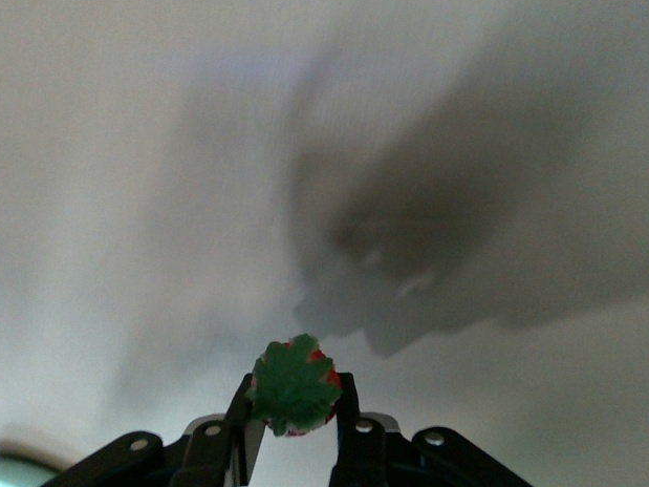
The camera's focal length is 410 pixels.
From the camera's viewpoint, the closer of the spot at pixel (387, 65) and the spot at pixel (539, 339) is the spot at pixel (387, 65).
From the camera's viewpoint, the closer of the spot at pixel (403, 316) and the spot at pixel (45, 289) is the spot at pixel (403, 316).
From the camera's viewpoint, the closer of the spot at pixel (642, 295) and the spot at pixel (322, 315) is the spot at pixel (642, 295).
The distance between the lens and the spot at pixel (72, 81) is six inches.
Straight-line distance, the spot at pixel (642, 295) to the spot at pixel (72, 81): eight inches.
